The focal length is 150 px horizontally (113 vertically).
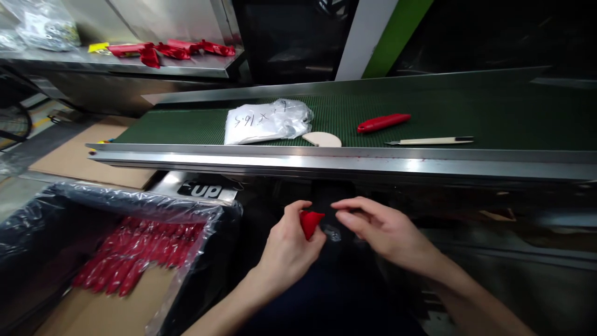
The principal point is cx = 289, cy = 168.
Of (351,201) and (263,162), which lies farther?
(263,162)

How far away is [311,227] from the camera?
21.0cm

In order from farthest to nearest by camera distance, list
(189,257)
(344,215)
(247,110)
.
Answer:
(247,110)
(189,257)
(344,215)

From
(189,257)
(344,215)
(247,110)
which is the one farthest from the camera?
(247,110)

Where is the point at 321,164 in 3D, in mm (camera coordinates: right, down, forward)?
(67, -12, 313)

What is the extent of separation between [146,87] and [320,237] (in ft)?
3.091

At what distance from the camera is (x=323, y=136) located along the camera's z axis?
336 mm

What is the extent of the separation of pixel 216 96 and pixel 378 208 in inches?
26.65

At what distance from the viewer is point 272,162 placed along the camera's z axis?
32.9 cm

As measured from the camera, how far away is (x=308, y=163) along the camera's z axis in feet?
1.045

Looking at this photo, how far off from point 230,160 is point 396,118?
40.0 cm

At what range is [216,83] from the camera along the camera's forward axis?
0.536m

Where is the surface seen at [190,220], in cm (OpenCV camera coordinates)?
(-24.2, 16.8, 36.2)

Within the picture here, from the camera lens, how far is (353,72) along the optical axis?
1.525ft

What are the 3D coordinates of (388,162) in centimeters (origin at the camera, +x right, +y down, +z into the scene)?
(19.1, -1.8, 28.7)

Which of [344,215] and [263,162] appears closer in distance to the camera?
[344,215]

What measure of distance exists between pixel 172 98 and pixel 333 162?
0.701 meters

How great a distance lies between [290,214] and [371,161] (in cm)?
21.2

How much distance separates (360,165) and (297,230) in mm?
203

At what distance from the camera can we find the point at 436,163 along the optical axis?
0.894ft

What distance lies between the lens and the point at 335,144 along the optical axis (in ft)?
1.060

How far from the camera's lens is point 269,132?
36.3 centimetres
